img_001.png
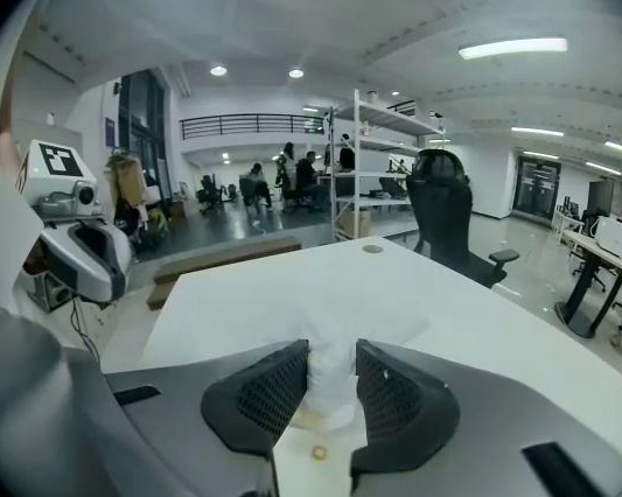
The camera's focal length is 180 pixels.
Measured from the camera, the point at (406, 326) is 0.213 metres away.
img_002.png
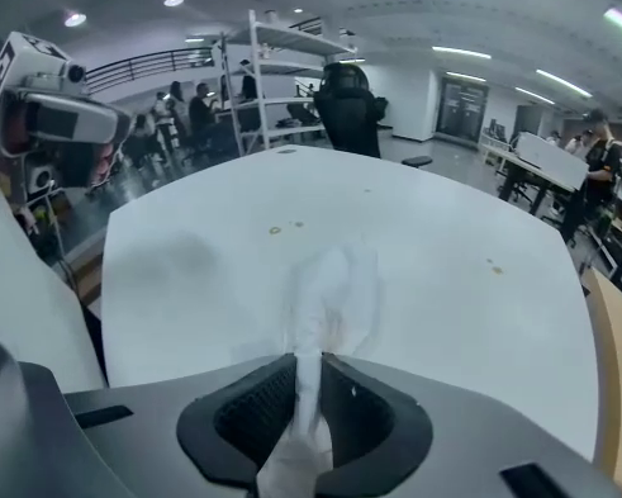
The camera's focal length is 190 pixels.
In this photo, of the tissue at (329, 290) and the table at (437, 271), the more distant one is the table.
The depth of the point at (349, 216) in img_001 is 2.321 metres.
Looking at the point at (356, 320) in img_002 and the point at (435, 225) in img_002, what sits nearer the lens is the point at (356, 320) in img_002.
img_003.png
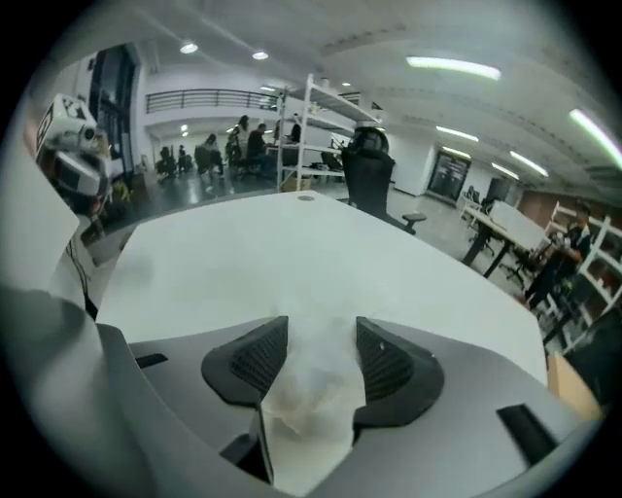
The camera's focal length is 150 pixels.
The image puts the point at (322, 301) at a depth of 0.157 metres.
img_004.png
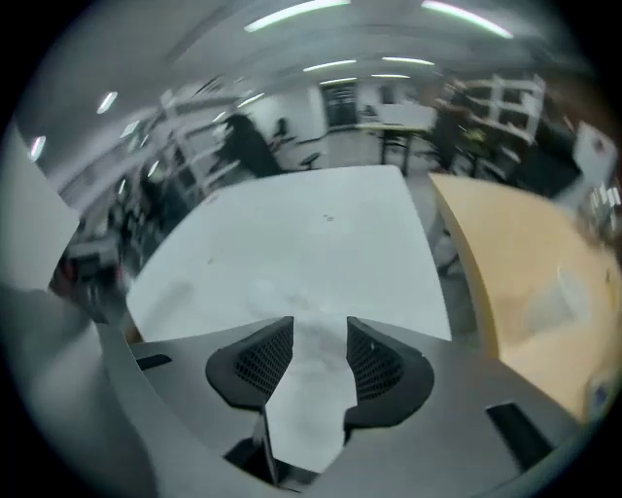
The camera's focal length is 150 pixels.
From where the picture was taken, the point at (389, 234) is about 0.205 metres away.
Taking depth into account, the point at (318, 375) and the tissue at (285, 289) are 0.106 metres apart.
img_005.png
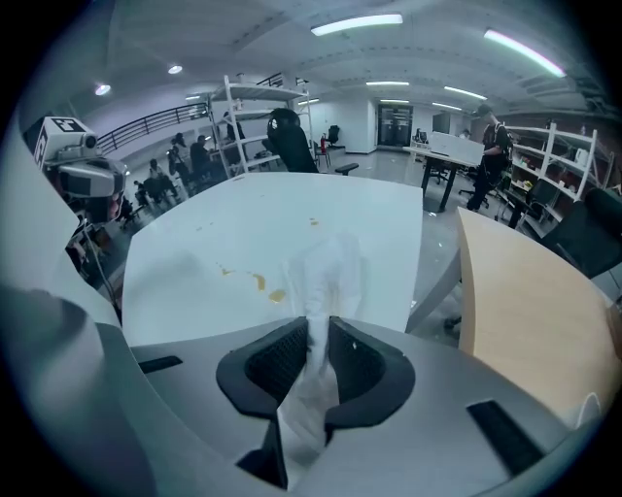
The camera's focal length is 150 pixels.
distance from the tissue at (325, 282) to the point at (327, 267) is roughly 0.014 metres
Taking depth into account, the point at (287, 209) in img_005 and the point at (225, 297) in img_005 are 0.193 metres apart.
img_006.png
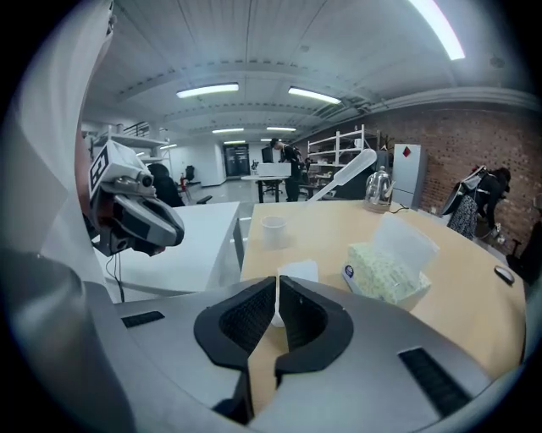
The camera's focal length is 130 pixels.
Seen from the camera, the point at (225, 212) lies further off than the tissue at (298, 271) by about 0.344 metres.
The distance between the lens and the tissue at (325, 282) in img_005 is 0.122 metres.
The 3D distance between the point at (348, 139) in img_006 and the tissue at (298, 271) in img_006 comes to 4.193 metres.
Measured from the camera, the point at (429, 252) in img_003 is 0.270 metres away.
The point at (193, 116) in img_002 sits 2.567 metres from the camera.
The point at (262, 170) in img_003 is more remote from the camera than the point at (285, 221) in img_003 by 2.742 metres.
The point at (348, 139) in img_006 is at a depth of 3.100 metres.
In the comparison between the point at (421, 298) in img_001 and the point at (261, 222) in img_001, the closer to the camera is the point at (421, 298) in img_001.
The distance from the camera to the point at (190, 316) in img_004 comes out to 0.181 metres.
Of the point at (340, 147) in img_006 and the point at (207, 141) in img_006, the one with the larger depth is the point at (207, 141) in img_006.
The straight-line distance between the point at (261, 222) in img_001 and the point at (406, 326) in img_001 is 3.205 metres.
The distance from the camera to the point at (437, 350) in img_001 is 0.166 metres.
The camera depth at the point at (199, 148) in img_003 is 2.431 metres.
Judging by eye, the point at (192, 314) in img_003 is 0.119 metres from the camera.
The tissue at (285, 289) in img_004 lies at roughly 0.183 metres from the camera.
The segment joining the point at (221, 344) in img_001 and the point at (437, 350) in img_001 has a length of 0.284 metres.
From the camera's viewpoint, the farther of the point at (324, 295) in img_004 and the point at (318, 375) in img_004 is the point at (324, 295) in img_004.
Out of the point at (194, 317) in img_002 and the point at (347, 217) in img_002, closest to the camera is the point at (194, 317) in img_002.
